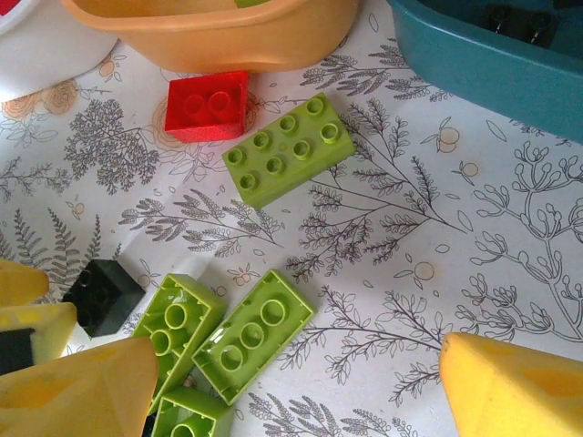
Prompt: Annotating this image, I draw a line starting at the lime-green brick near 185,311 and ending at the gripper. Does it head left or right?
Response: right

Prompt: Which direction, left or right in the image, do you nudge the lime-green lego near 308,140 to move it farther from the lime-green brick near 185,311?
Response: right

